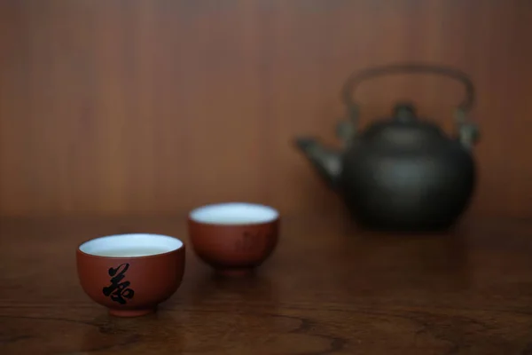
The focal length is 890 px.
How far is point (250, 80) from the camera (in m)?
0.896
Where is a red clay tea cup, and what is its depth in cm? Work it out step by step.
Location: (130, 272)
Endpoints: (78, 275), (183, 267)
Apparent size = √((183 − 78)² + (275 − 267)²) = 105 px
Real size ≈ 6.6 cm
Depth = focal length × real size ÷ apparent size = 890 × 6.6 ÷ 105 = 55.9 cm
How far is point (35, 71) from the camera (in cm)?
86.9
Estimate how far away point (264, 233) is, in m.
0.633
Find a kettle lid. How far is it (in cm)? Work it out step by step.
Location: (403, 124)
Endpoints: (371, 124), (439, 127)
Apparent size = √((439 − 371)² + (127 − 124)²) = 68 px
Real size ≈ 6.1 cm
Depth = focal length × real size ÷ apparent size = 890 × 6.1 ÷ 68 = 79.8 cm
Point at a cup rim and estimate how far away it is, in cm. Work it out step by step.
Location: (129, 235)
Endpoints: (76, 248), (183, 243)
Apparent size = √((183 − 76)² + (248 − 243)²) = 107 px
Real size ≈ 6.8 cm
Depth = focal length × real size ÷ apparent size = 890 × 6.8 ÷ 107 = 56.6 cm
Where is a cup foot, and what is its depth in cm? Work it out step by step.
Location: (132, 312)
Endpoints: (109, 313), (156, 310)
Apparent size = √((156 − 109)² + (313 − 310)²) = 47 px
Real size ≈ 3.0 cm
Depth = focal length × real size ÷ apparent size = 890 × 3.0 ÷ 47 = 56.8 cm
